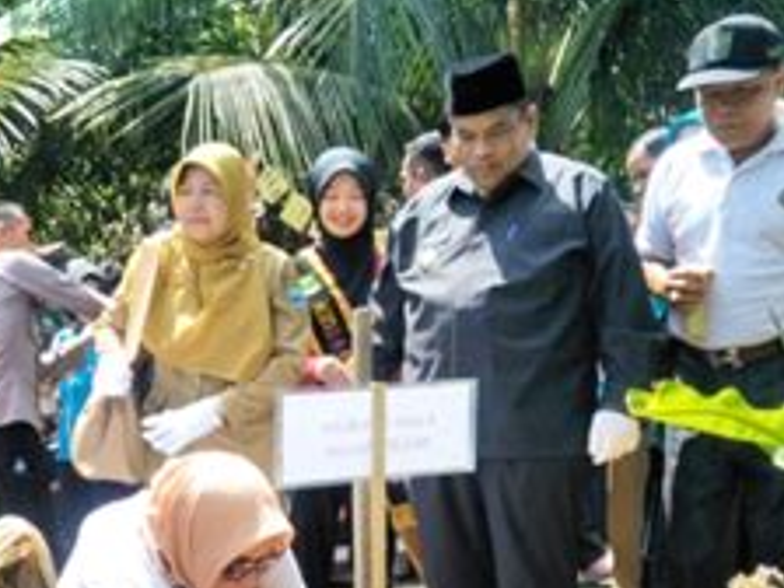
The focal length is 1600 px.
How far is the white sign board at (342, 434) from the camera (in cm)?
304.5
